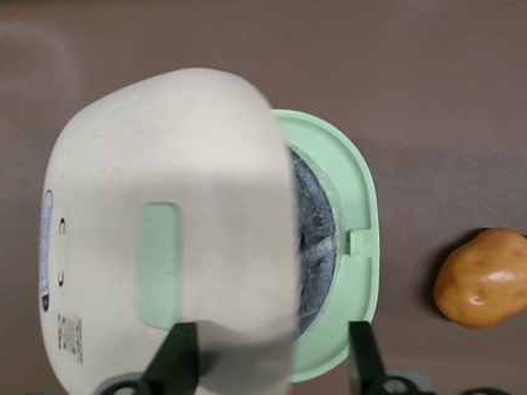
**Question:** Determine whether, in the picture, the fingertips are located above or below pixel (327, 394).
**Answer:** above

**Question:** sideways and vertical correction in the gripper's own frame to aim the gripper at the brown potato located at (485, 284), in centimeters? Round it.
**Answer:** right: 15, down: 6

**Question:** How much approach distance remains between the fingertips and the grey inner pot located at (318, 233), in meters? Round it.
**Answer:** 0.11

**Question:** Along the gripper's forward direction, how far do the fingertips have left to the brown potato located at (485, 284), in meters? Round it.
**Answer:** 0.21

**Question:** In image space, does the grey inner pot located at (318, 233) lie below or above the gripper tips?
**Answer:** above

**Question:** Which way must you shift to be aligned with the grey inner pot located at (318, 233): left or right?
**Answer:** right

